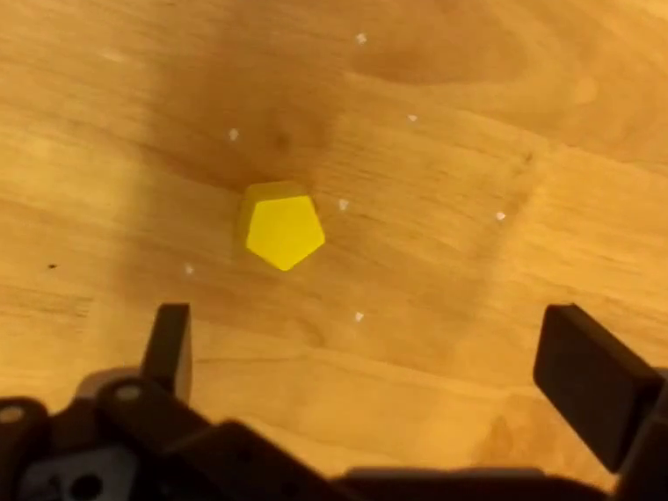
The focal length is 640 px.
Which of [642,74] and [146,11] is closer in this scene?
[146,11]

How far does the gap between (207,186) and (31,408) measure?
26.5cm

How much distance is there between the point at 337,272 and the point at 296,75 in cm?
11.7

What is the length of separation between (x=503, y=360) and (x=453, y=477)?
0.36 m

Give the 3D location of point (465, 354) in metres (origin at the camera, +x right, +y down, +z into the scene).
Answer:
(0.084, 0.068, 0.432)

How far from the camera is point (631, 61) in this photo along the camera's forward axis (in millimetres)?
395

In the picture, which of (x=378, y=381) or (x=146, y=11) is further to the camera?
(x=378, y=381)

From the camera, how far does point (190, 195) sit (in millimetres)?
359

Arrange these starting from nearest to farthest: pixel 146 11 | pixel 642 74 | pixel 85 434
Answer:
pixel 85 434
pixel 146 11
pixel 642 74

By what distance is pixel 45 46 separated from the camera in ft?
1.06

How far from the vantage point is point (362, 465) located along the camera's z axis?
1.415 feet

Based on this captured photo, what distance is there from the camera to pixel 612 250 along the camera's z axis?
1.405 feet

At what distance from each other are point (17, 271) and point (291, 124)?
6.96 inches

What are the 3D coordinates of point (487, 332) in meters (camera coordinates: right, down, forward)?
(0.098, 0.054, 0.431)

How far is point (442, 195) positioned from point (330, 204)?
6.9 cm

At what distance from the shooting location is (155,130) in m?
0.35

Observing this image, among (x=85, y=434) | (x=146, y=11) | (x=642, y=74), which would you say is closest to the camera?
(x=85, y=434)

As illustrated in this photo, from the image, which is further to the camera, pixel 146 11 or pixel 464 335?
pixel 464 335

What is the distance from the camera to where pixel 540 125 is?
0.40m

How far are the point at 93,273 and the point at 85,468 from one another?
0.28 meters

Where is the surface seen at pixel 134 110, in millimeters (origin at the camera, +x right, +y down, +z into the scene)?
(-108, -76, 342)

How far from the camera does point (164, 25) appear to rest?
33.4 cm

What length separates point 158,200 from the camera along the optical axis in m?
0.36
